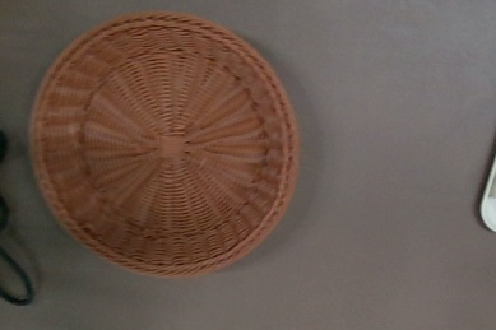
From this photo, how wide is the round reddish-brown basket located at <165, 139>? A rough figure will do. 29 cm
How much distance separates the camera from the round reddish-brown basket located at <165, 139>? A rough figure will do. 58 cm
